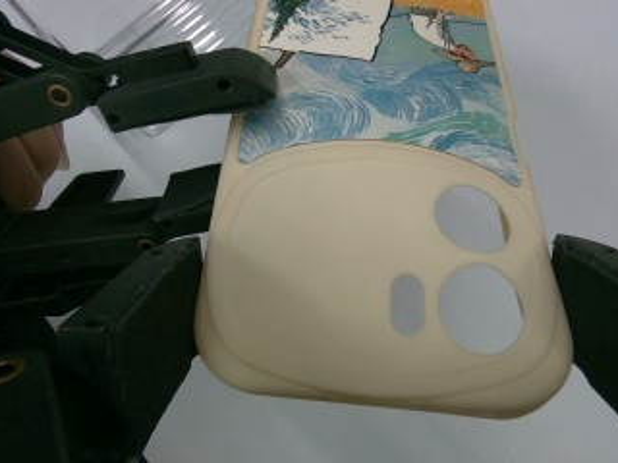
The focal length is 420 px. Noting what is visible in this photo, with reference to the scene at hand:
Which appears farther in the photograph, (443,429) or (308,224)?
(443,429)

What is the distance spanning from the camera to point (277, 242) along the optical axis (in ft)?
0.275

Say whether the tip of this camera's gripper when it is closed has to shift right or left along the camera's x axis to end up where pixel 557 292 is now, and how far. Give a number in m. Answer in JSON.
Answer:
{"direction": "right", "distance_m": 0.032}

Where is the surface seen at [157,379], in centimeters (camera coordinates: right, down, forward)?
(-2.5, 2.5, 7.2)

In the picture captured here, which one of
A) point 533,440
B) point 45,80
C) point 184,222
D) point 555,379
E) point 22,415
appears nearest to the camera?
point 22,415

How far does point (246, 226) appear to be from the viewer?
85 mm

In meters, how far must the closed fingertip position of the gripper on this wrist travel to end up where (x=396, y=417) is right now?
0.175

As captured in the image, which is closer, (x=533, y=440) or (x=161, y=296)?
(x=161, y=296)

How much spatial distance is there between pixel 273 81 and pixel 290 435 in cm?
22.7

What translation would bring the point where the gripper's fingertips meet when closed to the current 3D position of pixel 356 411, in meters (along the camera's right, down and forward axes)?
(0.012, 0.103, 0.141)

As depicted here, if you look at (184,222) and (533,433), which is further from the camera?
(533,433)

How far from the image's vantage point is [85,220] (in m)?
0.136

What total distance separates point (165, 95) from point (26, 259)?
2.76 inches

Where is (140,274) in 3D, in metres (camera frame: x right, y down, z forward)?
(-0.029, 0.007, 0.074)

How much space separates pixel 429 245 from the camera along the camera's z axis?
3.13 inches

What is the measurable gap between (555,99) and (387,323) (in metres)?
0.274

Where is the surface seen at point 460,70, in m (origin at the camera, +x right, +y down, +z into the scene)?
(0.038, -0.041, 0.103)

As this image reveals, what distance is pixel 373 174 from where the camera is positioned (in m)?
0.087

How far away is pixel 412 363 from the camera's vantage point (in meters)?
0.078

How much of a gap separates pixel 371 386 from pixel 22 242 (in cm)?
11.3

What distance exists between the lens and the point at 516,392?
0.078 meters

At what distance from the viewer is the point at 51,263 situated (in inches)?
5.11

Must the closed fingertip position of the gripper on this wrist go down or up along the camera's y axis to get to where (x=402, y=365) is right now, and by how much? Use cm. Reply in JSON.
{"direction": "down", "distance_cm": 1.9}

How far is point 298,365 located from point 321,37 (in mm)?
78

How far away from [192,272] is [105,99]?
51 mm

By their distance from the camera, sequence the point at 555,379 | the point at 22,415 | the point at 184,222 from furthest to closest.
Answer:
the point at 184,222 → the point at 555,379 → the point at 22,415

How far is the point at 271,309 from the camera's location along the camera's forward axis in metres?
0.081
